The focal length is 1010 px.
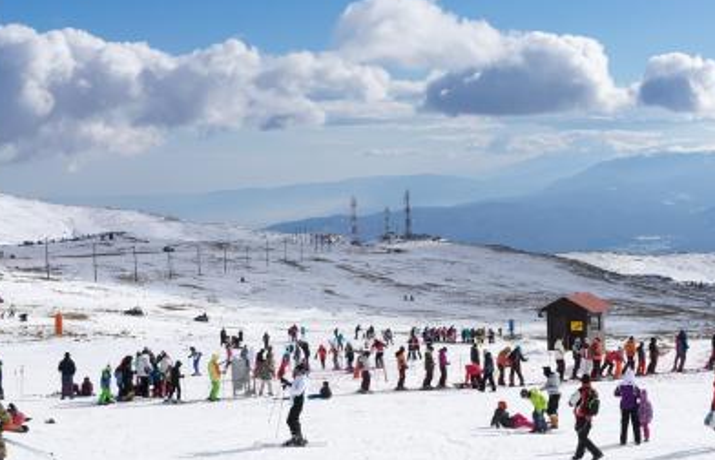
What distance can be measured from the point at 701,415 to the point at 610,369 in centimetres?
1232

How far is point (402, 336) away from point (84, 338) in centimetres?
2269

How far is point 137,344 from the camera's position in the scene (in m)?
46.8

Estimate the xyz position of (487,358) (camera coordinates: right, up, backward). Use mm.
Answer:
(3979, -3927, -30641)

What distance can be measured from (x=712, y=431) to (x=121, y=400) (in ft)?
59.1

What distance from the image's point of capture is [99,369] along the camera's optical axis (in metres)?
40.3

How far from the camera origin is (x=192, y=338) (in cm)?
5320

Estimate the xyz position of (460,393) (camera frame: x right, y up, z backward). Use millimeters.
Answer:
(3203, -5075, -31227)

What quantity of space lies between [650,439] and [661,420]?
325cm

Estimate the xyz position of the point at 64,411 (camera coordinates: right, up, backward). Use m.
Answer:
(-8.07, -5.04, -28.56)

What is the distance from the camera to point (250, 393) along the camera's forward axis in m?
32.3

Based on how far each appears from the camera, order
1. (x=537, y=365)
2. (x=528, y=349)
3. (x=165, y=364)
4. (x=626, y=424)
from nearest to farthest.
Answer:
(x=626, y=424) < (x=165, y=364) < (x=537, y=365) < (x=528, y=349)

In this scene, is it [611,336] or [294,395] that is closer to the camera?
[294,395]

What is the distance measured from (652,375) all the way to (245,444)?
19.1m

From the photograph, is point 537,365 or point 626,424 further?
point 537,365

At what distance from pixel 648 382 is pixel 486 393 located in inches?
233

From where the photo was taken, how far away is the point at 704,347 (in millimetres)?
45538

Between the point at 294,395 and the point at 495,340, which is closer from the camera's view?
the point at 294,395

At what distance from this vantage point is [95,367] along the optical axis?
4083cm

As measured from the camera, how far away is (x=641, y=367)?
35.2 metres

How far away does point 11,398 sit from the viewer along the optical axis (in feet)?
107

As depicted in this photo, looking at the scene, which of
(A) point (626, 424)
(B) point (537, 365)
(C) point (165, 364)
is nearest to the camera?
(A) point (626, 424)

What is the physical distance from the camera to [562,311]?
4924 cm
